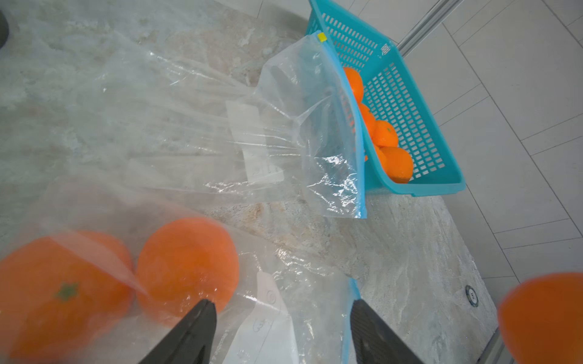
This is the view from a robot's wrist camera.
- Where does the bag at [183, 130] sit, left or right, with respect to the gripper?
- left
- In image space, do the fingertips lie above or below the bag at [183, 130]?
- below
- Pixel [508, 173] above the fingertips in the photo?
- yes
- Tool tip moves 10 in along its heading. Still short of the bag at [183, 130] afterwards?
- no
